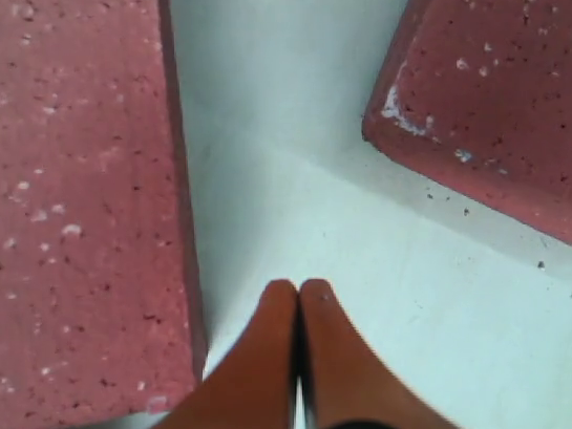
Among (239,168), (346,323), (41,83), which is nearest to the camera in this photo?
(346,323)

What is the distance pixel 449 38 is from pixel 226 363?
113 mm

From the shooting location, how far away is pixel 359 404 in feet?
0.233

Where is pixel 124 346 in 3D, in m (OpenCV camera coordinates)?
(-0.041, 0.034, 0.136)

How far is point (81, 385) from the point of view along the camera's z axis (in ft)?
0.444

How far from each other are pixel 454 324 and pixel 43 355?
0.142 meters

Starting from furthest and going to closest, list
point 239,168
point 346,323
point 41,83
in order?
point 239,168
point 41,83
point 346,323

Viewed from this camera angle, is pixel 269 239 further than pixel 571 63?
Yes

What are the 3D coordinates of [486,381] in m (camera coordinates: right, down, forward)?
(0.076, 0.063, 0.201)

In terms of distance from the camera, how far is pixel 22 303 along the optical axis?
13.4 cm

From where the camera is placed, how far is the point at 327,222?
0.640ft

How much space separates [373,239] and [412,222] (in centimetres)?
1.7

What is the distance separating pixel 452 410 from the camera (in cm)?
20.0

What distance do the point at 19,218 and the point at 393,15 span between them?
0.150 meters

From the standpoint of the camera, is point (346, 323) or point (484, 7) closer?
point (346, 323)

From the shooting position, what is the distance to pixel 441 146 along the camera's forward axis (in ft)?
0.487

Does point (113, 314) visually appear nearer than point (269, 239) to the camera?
Yes

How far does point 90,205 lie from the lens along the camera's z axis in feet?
0.443

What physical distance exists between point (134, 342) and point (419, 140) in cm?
9.6

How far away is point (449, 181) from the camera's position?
0.184m

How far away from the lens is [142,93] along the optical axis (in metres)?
0.136

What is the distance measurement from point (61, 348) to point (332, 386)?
0.087m

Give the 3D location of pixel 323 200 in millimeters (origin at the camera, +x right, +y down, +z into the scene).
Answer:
(14, -5, 195)
